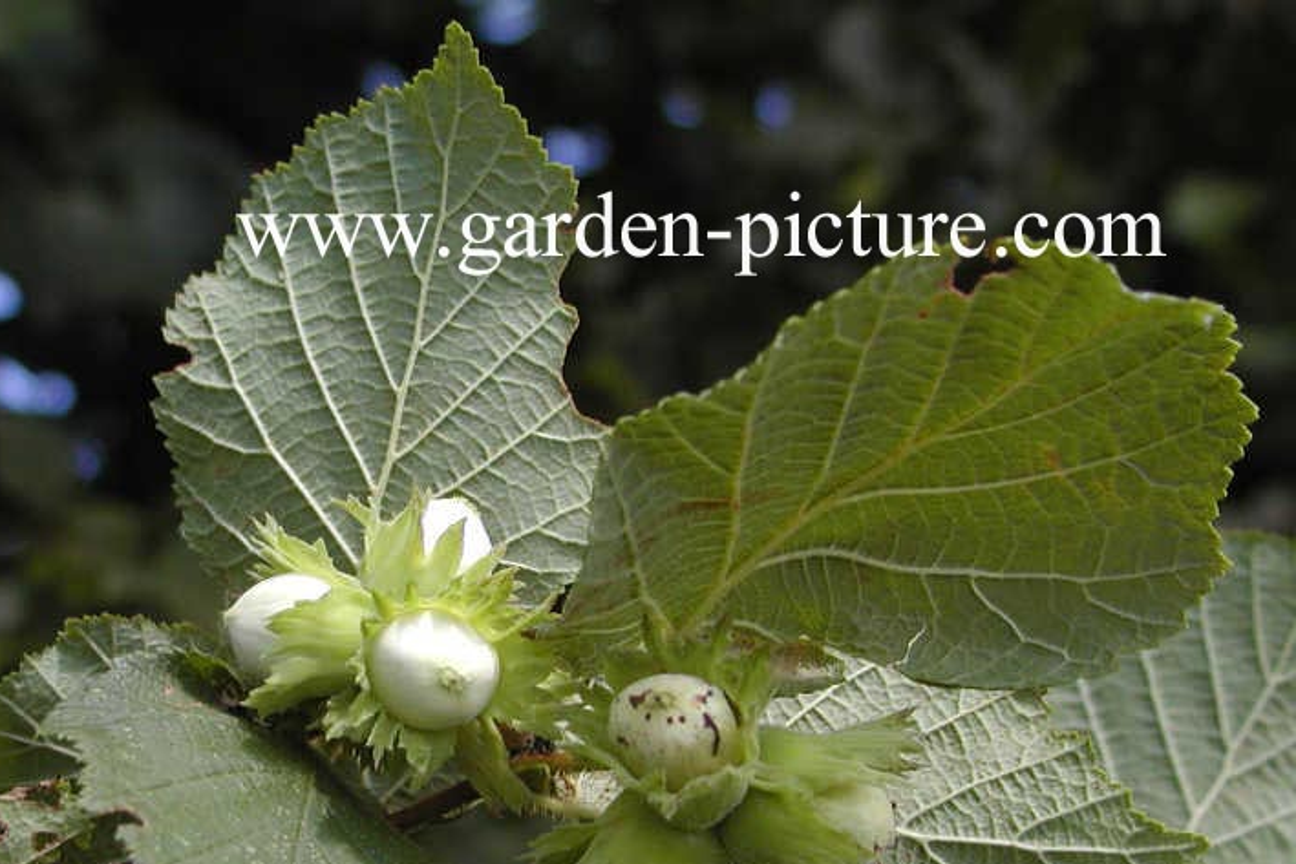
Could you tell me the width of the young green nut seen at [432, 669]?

roughly 1.5 cm

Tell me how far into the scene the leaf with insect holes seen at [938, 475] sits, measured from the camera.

roughly 27.8 cm

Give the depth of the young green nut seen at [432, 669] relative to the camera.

roughly 27.3 cm

